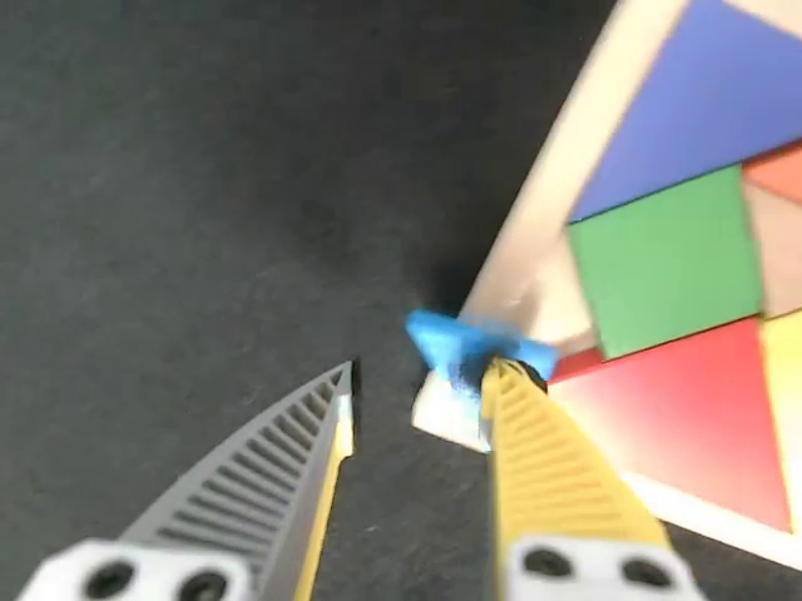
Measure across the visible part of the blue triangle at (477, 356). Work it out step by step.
True span ~ 1.8 cm
Edge pixels: (469, 396), (486, 320)
Span in pixels = sqrt((486 - 469)**2 + (396 - 320)**2) = 78 px
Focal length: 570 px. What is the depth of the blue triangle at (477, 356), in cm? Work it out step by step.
Distance from the camera = focal length * true span / span in pixels = 570 * 1.8 / 78 = 13.2 cm
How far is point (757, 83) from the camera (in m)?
0.108
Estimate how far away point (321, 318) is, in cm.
13.7
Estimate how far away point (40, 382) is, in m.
0.149
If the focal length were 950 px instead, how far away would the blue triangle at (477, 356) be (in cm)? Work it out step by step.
Distance from the camera = focal length * true span / span in pixels = 950 * 1.8 / 78 = 21.9 cm
